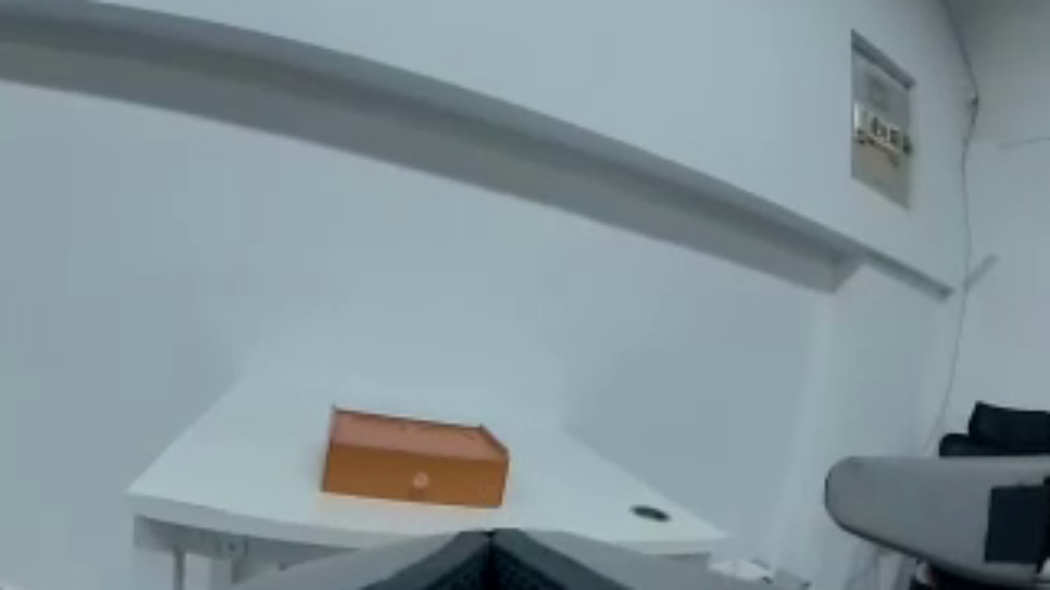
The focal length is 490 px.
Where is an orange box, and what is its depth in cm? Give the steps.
Location: (415, 457)
Edge pixels: (328, 451), (506, 472)
Span in the image = sqrt((506 - 328)^2 + (472 - 451)^2) = 179 px
True span ≈ 23.6 cm
Distance from the camera = focal length * true span / span in the image = 490 * 23.6 / 179 = 64.6 cm
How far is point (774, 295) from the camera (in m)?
1.496
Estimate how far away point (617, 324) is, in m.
1.321
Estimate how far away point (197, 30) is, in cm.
91.0
